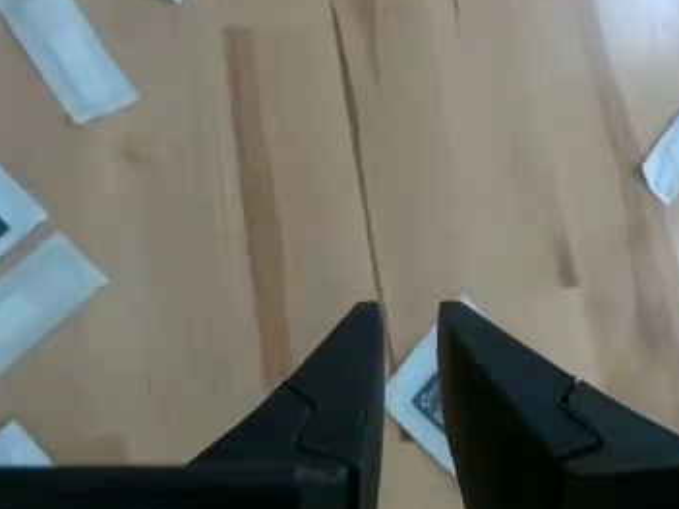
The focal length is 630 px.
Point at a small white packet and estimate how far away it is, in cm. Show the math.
Pixel: (51, 28)
Endpoints: (30, 57), (86, 19)
Span in pixels = √((86 - 30)² + (57 - 19)²) = 68 px
Actual span ≈ 2.2 cm
Distance from the camera = focal length × actual span / span in pixels = 630 × 2.2 / 68 = 20.4 cm
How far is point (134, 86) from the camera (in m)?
0.21
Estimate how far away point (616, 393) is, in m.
0.25
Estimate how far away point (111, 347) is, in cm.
19.1
